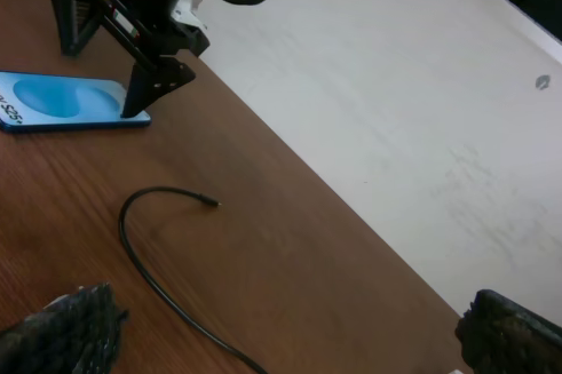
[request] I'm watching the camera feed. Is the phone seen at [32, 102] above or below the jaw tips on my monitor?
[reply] In the image, the phone seen at [32, 102] is above the jaw tips.
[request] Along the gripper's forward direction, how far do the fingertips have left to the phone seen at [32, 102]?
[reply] 256 mm in the pointing direction.
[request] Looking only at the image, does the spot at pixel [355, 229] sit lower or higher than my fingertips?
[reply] In the image, the spot at pixel [355, 229] appears higher than the fingertips.
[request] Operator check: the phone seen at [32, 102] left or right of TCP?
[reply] Confirmed: left.
